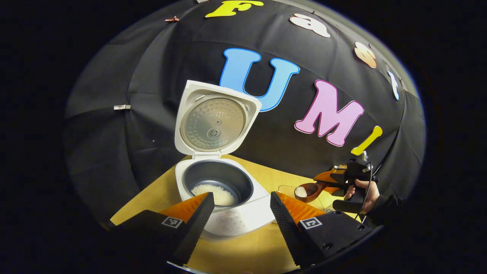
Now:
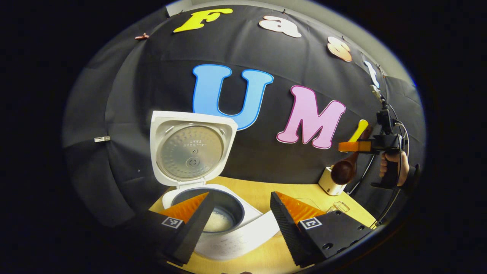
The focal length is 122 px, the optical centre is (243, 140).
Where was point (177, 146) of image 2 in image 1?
[203, 115]
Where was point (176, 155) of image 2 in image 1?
[200, 123]
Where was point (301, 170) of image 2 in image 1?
[310, 163]
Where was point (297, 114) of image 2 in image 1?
[317, 106]
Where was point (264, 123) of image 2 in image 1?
[285, 109]
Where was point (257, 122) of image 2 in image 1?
[278, 107]
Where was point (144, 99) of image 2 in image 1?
[171, 74]
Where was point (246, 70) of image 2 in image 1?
[275, 58]
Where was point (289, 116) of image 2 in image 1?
[309, 107]
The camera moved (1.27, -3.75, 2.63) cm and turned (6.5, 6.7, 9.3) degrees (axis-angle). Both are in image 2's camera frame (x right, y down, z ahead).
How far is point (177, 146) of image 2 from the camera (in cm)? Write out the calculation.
Same point in image 1: (203, 115)
Lens distortion: too large to triangulate
Depth by eye ~ 26.9 cm
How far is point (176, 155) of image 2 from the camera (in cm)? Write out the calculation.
Same point in image 1: (200, 123)
Lens distortion: too large to triangulate
Depth by eye ~ 27.8 cm
